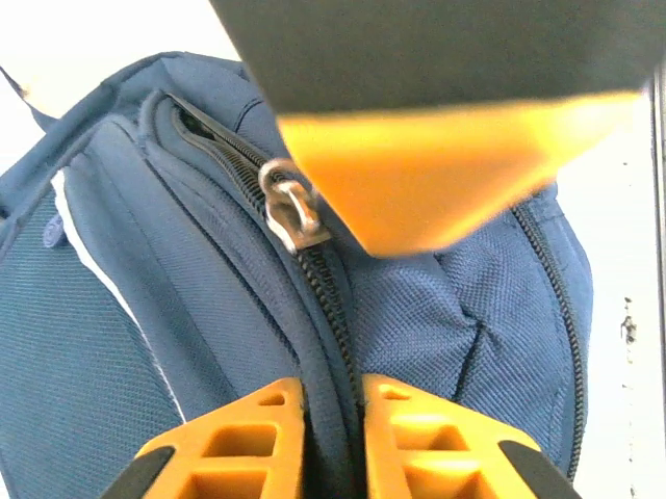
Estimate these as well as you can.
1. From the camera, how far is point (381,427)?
2.7 inches
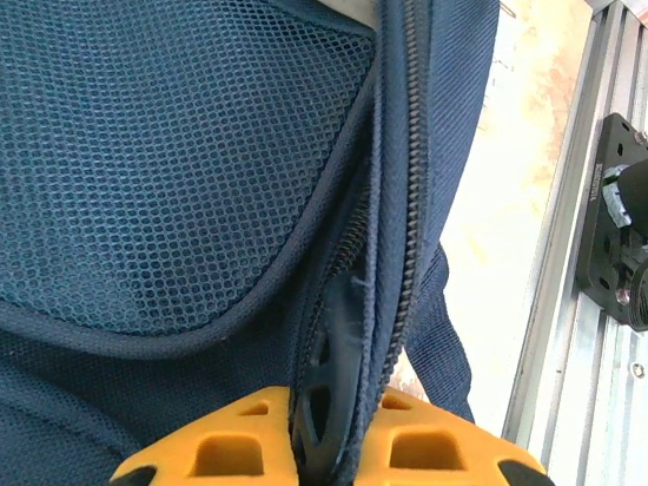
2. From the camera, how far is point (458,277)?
10.9 inches
